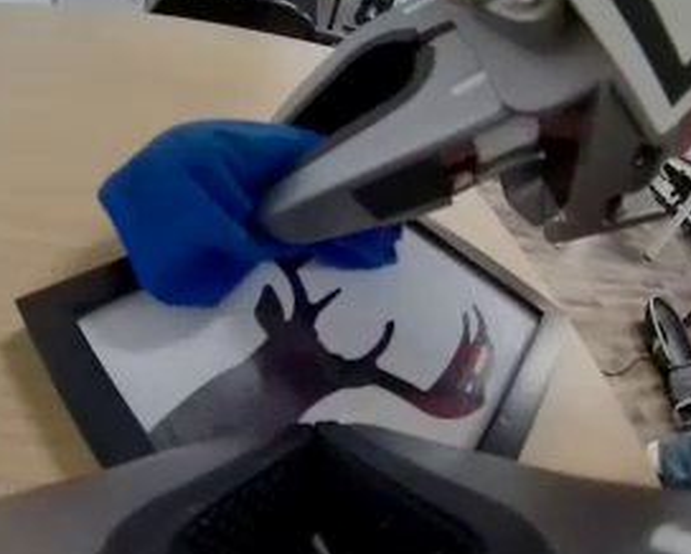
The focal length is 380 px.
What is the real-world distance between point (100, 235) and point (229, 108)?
0.186 m

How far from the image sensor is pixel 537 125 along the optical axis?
10.0 cm

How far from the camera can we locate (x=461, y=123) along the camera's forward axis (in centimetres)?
9.9

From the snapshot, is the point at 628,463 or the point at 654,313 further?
the point at 654,313

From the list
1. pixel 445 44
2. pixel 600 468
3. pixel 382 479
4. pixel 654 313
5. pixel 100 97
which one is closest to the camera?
pixel 382 479

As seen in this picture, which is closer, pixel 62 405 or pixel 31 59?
pixel 62 405

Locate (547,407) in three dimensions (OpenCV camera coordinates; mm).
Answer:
(89, 58, 158)

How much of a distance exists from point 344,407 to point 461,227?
173 millimetres

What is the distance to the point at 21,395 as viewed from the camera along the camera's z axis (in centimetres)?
9.6

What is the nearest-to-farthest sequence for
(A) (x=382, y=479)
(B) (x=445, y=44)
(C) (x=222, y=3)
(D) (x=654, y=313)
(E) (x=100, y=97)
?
(A) (x=382, y=479) < (B) (x=445, y=44) < (E) (x=100, y=97) < (C) (x=222, y=3) < (D) (x=654, y=313)

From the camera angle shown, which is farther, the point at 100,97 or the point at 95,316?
the point at 100,97

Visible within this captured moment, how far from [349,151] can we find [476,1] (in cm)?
6.1

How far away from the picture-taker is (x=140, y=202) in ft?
0.389

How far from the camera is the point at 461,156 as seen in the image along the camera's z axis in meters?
0.107

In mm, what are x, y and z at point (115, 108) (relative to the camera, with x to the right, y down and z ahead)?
(-171, -126, 238)

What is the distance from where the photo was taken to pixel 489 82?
97mm

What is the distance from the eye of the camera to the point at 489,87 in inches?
3.79

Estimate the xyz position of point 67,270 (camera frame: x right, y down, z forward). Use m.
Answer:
(-0.115, -0.001, 0.134)

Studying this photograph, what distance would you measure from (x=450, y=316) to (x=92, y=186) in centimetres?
19.6

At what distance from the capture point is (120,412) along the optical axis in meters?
0.102

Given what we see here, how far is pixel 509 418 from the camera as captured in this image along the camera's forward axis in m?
0.147

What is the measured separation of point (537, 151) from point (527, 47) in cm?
3.5

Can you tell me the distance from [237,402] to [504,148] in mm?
114
